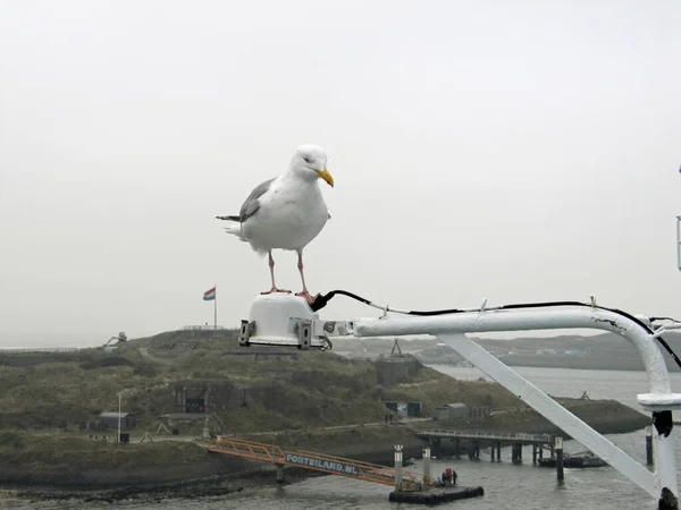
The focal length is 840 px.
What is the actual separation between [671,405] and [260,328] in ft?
13.0

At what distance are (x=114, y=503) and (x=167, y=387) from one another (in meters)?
26.2

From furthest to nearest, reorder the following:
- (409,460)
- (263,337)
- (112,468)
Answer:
1. (409,460)
2. (112,468)
3. (263,337)

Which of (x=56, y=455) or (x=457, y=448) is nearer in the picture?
(x=56, y=455)

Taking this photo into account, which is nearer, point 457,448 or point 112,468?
point 112,468

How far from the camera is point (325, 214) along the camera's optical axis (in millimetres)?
9344

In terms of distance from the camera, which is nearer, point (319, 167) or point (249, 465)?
point (319, 167)

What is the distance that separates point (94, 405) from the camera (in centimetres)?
7262

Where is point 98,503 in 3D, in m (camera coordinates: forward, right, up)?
(49.06, -14.23, -14.63)

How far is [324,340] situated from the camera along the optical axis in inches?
314

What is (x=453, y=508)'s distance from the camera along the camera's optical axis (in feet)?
151

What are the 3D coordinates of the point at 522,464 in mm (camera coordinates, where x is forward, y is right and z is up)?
(67125, 14640, -16830)

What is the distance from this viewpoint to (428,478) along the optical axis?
167ft

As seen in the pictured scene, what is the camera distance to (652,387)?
6016 millimetres

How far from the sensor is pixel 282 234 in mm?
9180

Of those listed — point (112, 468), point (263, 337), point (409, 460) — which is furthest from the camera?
point (409, 460)

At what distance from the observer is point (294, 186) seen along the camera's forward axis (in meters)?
9.02

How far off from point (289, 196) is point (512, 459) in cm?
6397

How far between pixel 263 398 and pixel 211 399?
4.86 metres

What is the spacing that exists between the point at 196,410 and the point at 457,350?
223ft

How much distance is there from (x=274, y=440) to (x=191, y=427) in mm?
7240

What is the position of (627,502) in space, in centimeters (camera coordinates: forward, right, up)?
(4656, 1598, -1383)

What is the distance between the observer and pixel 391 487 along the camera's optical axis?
53344mm
